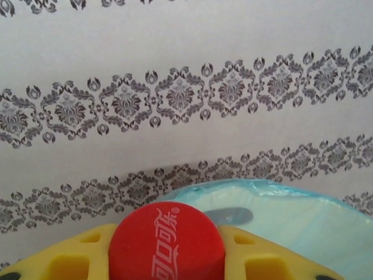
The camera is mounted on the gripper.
Please compare the spot at x=288, y=95 and the red cap at x=166, y=253 and say which is nearer to the camera.
red cap at x=166, y=253

Is the camera closer to the spot at x=358, y=27 than to the spot at x=159, y=270? Answer yes or no.
No

At what distance from the camera does the spot at x=298, y=59 appear (centimeters)? Just the number.
33.5

Tell me the distance between the camera and the spot at x=219, y=249. Measure in centimeters. Just the number.
7.4

